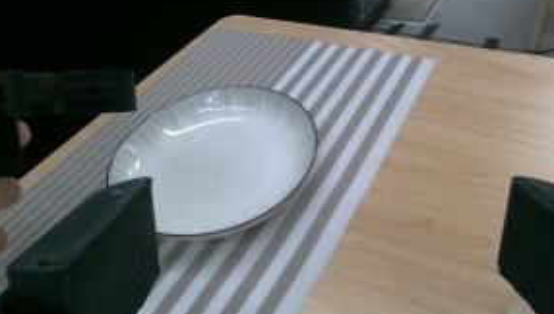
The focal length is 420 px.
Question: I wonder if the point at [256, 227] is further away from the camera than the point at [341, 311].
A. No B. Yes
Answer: B

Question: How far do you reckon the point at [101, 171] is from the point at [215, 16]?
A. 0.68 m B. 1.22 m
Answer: B

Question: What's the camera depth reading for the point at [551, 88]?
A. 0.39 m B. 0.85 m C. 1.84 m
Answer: A

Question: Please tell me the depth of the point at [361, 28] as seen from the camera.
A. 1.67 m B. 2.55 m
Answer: A

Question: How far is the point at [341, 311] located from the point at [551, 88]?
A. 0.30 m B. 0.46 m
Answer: A

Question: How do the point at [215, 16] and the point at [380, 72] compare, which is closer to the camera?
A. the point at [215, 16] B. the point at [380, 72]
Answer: B

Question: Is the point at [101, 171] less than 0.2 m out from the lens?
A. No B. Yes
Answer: A

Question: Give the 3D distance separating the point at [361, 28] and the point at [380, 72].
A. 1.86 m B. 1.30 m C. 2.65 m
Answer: B

